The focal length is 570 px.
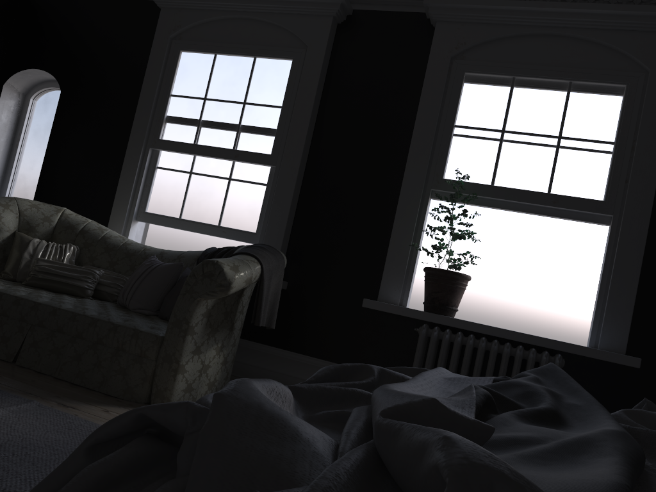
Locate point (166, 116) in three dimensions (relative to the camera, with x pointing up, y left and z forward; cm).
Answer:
(137, 157, 555)

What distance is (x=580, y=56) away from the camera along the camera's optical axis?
14.5ft

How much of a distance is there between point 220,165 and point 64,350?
7.73 feet

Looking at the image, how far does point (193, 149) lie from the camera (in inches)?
212

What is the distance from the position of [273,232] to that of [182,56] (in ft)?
6.88

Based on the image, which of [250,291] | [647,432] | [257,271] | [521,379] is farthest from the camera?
[250,291]

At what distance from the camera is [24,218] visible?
188 inches

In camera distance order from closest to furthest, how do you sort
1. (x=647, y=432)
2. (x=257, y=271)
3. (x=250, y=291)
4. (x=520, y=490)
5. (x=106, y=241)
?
(x=520, y=490)
(x=647, y=432)
(x=257, y=271)
(x=250, y=291)
(x=106, y=241)

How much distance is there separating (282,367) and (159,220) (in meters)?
1.87

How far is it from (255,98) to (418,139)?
1.62 metres

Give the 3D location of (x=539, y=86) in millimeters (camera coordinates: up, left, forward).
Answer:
(1358, -1675, 4507)

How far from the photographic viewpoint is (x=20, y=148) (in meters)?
6.61

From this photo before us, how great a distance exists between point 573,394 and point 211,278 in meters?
2.27

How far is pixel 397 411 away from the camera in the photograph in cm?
70

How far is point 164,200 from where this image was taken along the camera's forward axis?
550cm

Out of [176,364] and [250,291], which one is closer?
[176,364]

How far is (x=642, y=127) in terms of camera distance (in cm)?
419

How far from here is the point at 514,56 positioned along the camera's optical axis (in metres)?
4.59

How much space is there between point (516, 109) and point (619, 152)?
2.74ft

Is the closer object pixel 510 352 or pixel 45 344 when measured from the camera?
pixel 45 344

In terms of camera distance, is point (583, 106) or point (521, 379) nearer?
point (521, 379)

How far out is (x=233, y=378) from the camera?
490cm

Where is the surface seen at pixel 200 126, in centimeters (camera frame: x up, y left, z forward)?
(125, 122, 542)
